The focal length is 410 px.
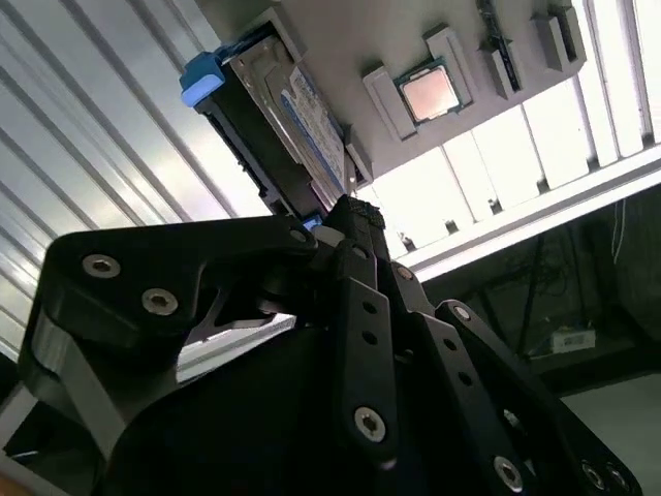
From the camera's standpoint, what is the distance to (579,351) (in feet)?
5.013

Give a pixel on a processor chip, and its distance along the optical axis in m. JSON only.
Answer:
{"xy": [431, 92], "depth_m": 0.282}

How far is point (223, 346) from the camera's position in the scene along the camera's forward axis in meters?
0.444

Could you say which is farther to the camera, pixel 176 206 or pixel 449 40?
pixel 176 206

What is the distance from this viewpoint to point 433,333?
0.311 feet

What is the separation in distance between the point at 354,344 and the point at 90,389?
0.046 meters

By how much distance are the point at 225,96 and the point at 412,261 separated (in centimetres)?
26.4

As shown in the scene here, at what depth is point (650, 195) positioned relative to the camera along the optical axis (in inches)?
47.48

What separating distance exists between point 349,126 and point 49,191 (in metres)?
0.266

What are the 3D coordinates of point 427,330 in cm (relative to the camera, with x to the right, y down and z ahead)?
(2.3, 2.0, 9.6)

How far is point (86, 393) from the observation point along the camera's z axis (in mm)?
69

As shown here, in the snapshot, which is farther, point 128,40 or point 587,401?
point 587,401

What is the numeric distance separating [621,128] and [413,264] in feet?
0.634

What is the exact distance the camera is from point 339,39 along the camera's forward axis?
0.273 meters

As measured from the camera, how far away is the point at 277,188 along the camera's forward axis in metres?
0.174

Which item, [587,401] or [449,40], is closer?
[449,40]

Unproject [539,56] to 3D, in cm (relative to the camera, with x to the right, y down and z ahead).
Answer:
(14.3, -12.8, 27.4)

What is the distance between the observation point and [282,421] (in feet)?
0.218
